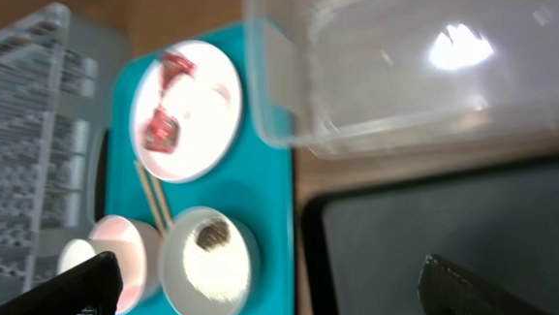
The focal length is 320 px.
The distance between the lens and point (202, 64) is 415 mm.
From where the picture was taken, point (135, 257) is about 394 mm away.
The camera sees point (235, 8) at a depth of 420 mm.
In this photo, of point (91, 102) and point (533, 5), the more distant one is point (91, 102).
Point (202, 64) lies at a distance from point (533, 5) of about 347 mm.
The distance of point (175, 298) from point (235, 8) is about 372 mm.
